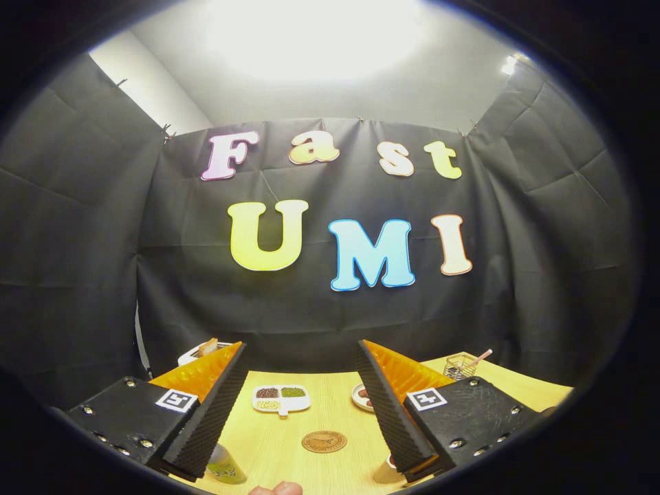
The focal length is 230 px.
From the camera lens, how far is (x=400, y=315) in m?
0.797

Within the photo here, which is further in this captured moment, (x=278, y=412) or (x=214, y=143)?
(x=214, y=143)

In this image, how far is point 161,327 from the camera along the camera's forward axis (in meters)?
0.663

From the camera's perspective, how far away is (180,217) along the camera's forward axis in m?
0.779

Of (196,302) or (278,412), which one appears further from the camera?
(196,302)

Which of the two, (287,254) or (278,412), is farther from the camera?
(287,254)

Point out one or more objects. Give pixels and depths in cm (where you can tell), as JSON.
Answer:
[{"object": "wire basket", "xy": [460, 366]}, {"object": "bottle", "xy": [225, 466]}, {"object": "small plate", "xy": [363, 397]}, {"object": "wooden table", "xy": [297, 427]}, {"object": "white divided dish", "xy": [282, 398], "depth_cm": 46.6}, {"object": "cup", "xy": [388, 471]}]

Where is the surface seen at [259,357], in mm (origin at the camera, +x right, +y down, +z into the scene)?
(-246, 457, 698)

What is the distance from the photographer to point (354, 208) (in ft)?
2.888

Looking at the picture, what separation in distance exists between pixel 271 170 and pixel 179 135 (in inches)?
26.75

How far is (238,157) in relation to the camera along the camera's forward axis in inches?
35.07

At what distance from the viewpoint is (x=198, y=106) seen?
1.478 metres

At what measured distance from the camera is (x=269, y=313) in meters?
0.744

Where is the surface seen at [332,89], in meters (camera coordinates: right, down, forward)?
(0.077, -1.577, 1.495)

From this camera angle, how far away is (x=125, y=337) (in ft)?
1.770

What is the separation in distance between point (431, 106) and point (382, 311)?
2.124 m

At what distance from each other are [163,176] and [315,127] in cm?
80.2

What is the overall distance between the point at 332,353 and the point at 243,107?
2.305 m
